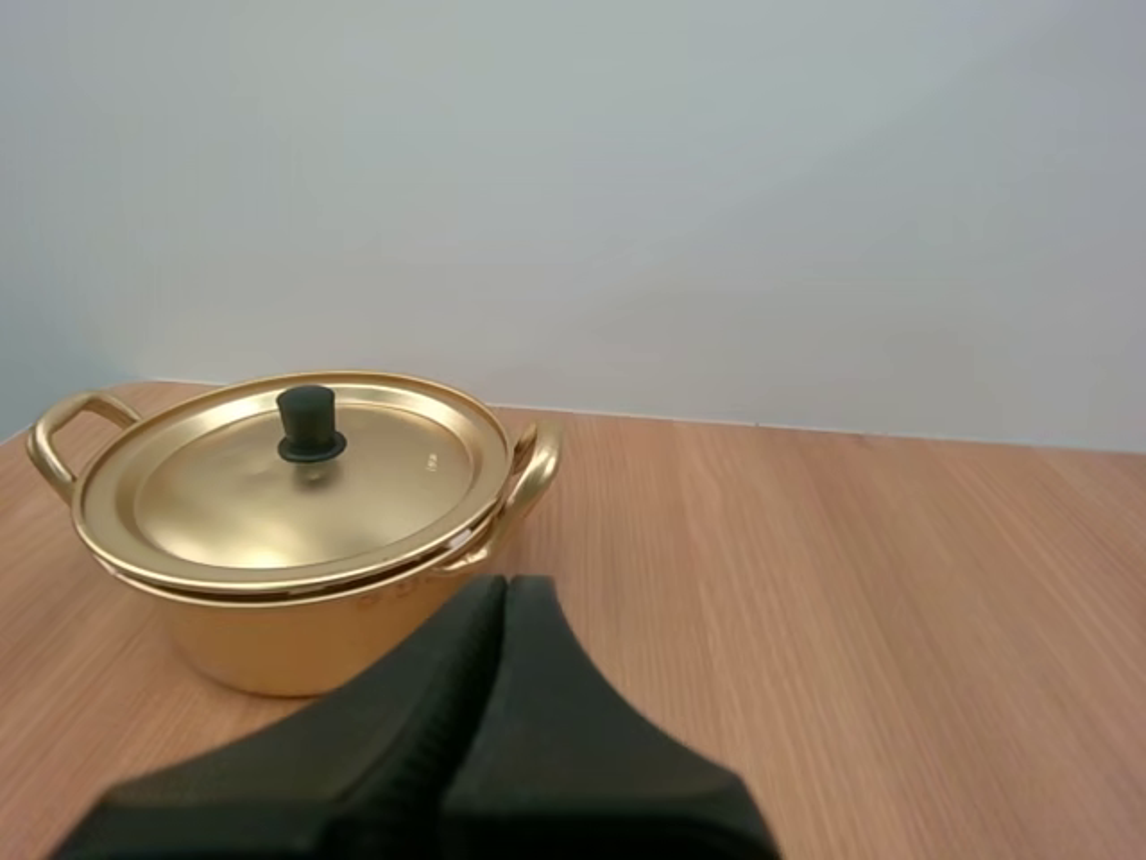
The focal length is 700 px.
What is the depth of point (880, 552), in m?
0.384
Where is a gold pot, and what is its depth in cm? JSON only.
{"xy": [292, 538], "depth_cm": 23.9}
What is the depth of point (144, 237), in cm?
44.8
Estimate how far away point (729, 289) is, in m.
0.459
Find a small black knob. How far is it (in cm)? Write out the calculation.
Pixel: (312, 439)
Edges: (310, 385), (313, 460)
Size in the image = √((313 - 310)² + (460 - 385)²) = 75 px
Physical size ≈ 3.0 cm
Distance = focal length · physical size / size in the image = 700 · 3.0 / 75 = 28.0 cm
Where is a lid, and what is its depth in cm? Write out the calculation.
Pixel: (296, 482)
Edges: (76, 504), (509, 461)
Size in the image = √((509 - 76)² + (504 - 461)²) = 435 px
Physical size ≈ 15.5 cm
Distance = focal length · physical size / size in the image = 700 · 15.5 / 435 = 24.9 cm
